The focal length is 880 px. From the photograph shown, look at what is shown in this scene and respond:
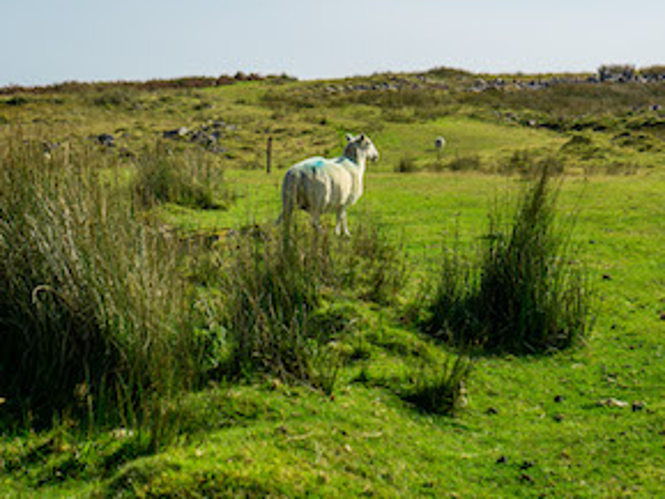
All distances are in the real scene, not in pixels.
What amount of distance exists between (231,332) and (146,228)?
3.42 ft

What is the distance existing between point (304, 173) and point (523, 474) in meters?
6.54

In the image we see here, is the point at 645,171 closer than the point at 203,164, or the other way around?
the point at 203,164

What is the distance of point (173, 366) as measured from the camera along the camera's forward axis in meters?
5.83

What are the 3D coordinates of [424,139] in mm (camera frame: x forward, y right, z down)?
(34320, 3558, -4339)

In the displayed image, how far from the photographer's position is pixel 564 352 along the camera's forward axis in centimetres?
806

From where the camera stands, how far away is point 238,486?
4.74m

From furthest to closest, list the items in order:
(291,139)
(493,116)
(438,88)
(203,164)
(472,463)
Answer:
(438,88)
(493,116)
(291,139)
(203,164)
(472,463)

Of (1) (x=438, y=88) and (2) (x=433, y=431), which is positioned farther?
(1) (x=438, y=88)

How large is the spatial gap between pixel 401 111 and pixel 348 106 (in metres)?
5.07

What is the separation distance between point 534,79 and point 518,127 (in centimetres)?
3944

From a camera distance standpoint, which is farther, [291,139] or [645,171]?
[291,139]

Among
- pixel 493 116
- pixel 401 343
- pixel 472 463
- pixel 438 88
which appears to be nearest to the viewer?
pixel 472 463

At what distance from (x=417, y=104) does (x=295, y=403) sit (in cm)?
4146

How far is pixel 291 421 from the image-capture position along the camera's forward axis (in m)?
5.84

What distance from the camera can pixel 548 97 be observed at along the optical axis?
50.4 meters

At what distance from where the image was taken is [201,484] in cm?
471

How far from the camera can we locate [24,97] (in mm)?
55586

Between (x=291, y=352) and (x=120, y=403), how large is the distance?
1.52 meters

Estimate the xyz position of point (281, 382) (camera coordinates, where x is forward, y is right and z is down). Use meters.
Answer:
(6.41, -0.37, 0.94)

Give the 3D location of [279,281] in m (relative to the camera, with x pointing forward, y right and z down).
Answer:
(7.41, -0.45, 0.26)

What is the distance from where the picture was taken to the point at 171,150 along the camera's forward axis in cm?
1827

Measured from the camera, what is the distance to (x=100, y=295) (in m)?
5.98
